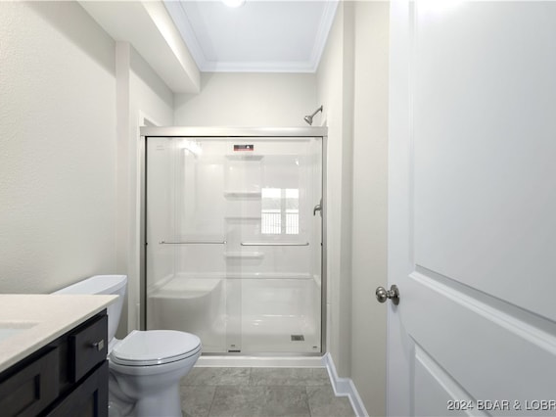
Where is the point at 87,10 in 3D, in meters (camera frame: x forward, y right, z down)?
(1.62, -1.11, -1.15)

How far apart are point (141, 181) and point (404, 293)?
6.70 ft

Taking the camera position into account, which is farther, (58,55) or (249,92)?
(249,92)

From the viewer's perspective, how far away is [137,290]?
6.98ft

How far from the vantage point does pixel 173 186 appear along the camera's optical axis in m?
2.26

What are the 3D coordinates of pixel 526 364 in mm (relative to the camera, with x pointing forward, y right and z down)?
(449, 391, 246)

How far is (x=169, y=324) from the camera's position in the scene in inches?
87.6

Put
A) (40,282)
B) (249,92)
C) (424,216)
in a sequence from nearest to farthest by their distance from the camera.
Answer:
1. (424,216)
2. (40,282)
3. (249,92)

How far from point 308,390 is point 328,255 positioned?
35.5 inches

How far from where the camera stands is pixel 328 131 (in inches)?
85.6

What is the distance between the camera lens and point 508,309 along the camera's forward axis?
49 cm

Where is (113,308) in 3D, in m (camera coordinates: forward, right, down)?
(1.47, -0.87, 0.53)

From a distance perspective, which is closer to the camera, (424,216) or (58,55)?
(424,216)

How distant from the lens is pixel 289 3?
2013mm

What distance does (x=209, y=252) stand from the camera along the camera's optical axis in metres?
2.25

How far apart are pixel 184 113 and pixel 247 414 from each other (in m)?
2.68

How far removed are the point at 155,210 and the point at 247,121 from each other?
133cm

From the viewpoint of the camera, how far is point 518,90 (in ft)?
1.50

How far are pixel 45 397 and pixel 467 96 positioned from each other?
118 cm

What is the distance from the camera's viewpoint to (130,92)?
1966 mm

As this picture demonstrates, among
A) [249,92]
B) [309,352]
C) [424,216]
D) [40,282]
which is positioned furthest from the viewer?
[249,92]

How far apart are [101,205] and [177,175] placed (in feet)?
2.03

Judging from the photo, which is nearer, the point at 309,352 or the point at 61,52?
the point at 61,52
